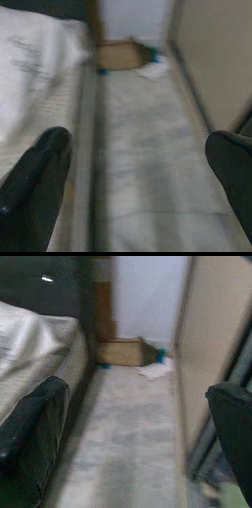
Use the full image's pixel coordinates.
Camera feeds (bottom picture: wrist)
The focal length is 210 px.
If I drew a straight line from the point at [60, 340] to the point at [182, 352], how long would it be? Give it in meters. 0.597 m
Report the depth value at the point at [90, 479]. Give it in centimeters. 79.6 cm
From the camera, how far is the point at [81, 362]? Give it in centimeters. 92.3 cm
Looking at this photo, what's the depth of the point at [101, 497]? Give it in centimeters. 75.5 cm
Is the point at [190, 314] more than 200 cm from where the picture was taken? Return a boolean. false
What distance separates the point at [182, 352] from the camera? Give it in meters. 1.051 m
